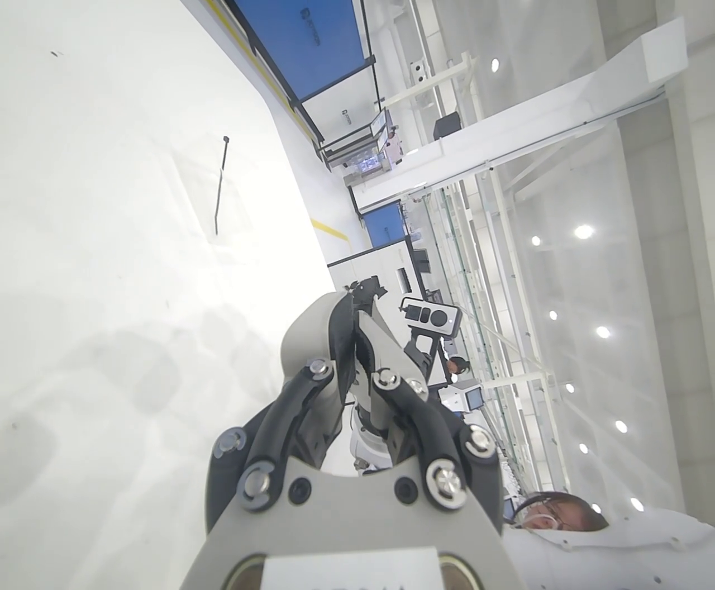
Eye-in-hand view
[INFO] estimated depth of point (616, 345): 2.9 metres
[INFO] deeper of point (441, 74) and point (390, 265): Point (441, 74)
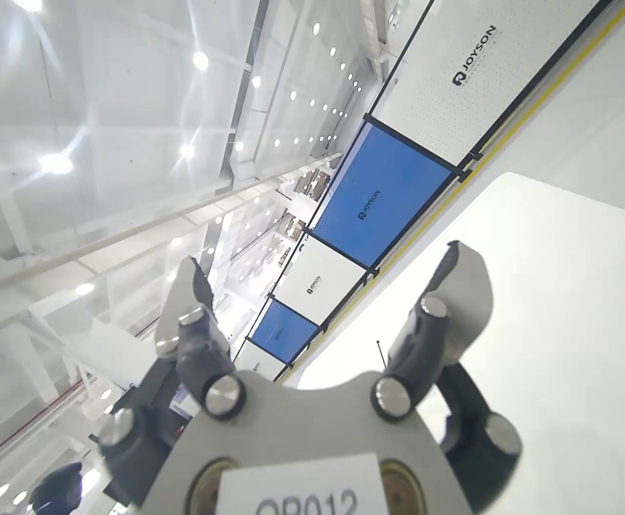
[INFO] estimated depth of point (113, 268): 5.4 metres
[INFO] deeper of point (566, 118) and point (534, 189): Point (566, 118)
